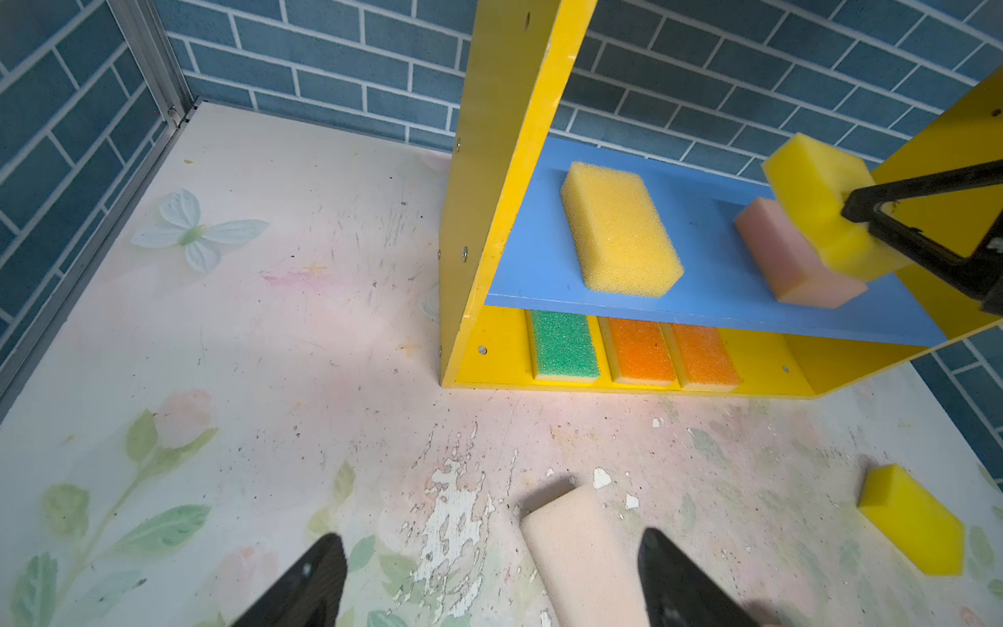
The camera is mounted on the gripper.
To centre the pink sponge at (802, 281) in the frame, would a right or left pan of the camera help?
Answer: right
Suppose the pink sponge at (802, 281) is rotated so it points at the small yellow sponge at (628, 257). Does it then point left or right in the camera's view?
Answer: left
